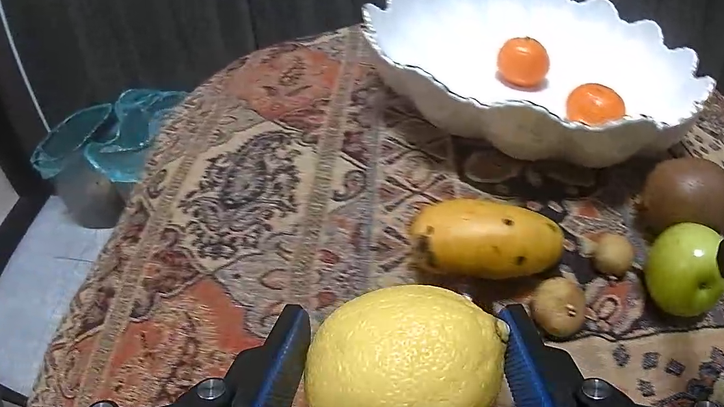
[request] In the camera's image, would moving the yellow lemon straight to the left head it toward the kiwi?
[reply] no
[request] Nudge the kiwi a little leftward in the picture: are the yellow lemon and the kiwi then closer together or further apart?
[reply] closer together
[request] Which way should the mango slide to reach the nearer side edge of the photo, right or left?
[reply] right
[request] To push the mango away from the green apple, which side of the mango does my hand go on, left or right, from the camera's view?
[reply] right
